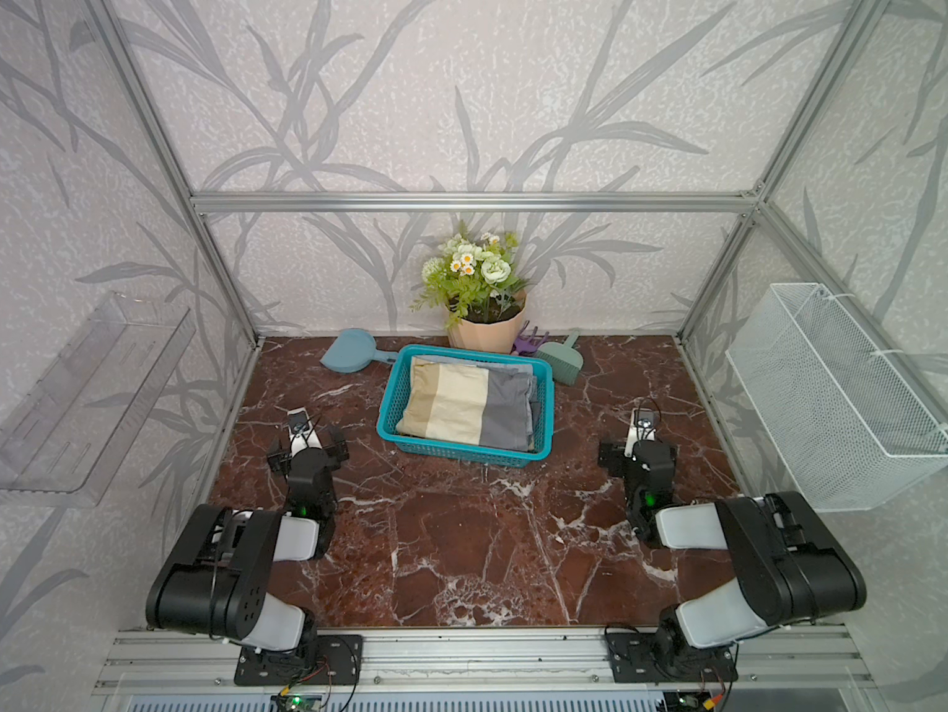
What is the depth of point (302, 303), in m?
1.197
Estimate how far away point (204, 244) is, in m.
1.014
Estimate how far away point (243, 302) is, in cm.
117.8
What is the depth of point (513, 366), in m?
1.042
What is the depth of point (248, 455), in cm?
99.7
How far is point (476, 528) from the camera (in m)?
0.899
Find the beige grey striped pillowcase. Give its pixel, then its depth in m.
(481, 404), 1.008 m
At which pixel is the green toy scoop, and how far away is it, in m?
(566, 362), 1.167 m
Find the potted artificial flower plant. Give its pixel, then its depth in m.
(474, 280), 0.912 m
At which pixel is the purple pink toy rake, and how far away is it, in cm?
(525, 345), 121.2 cm
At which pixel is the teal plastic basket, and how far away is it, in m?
(438, 402), 0.997 m
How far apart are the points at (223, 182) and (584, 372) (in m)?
0.924
